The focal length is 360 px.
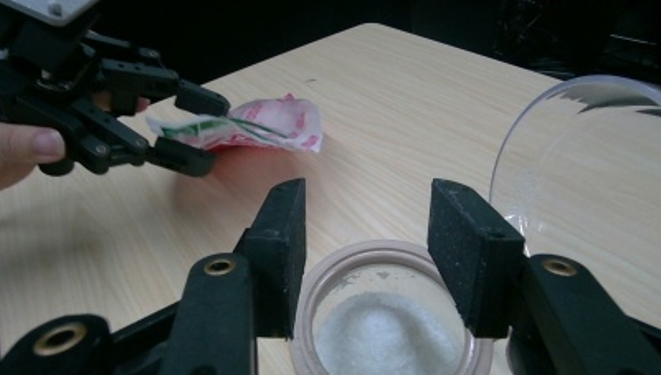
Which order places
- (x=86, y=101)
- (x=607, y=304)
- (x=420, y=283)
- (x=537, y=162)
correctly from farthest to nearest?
(x=86, y=101), (x=420, y=283), (x=537, y=162), (x=607, y=304)

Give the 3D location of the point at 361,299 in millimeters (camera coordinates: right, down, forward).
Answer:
(15, 53, 170)

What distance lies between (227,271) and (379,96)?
1.348 ft

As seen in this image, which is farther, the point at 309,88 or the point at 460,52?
the point at 460,52

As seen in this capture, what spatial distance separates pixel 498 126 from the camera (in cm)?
38.4

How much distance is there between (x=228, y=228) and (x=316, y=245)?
0.258 ft

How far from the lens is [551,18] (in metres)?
1.664

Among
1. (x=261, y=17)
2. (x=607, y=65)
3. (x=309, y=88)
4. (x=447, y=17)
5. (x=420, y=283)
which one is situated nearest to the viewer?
(x=420, y=283)

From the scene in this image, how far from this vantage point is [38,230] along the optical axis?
0.326 metres

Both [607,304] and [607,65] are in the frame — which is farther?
[607,65]

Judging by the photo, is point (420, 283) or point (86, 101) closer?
point (420, 283)

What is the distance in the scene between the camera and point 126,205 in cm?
34.0

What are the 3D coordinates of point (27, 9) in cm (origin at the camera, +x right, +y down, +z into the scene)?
(-14.6, -8.6, 17.5)

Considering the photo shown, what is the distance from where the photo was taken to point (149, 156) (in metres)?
0.232

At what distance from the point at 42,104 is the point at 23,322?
6.39 inches

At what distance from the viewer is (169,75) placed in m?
0.271

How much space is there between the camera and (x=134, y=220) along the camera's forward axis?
0.325 metres

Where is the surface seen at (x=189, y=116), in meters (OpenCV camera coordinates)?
(-0.176, -0.089, 0.449)

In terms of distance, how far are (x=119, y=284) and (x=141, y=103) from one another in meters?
0.142

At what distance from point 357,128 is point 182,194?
195 mm

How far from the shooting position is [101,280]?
0.919ft

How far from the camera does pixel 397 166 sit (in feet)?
1.144

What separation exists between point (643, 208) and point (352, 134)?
266 mm
